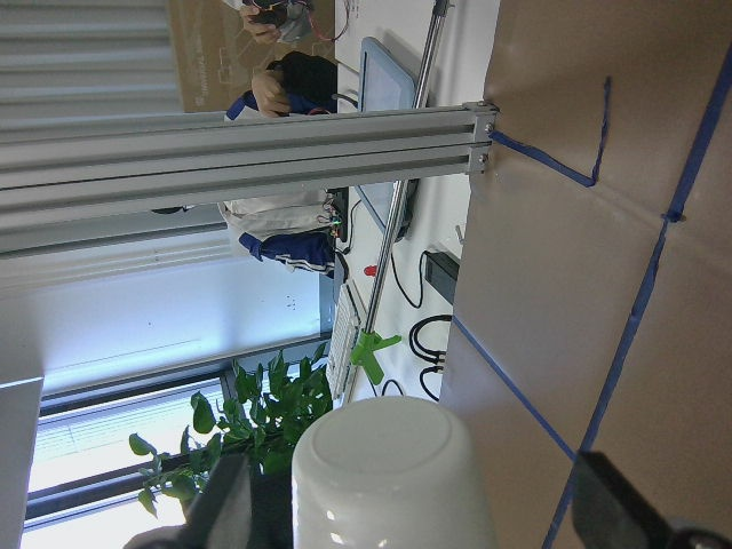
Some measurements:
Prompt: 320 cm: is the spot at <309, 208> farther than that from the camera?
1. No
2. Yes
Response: 1. No

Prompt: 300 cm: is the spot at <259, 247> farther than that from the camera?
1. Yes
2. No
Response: 2. No

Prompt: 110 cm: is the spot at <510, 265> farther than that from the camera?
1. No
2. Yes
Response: 1. No

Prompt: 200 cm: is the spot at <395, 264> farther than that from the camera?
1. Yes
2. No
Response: 2. No

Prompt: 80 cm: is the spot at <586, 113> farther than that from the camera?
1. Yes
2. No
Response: 2. No

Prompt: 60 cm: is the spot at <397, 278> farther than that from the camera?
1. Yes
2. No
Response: 1. Yes

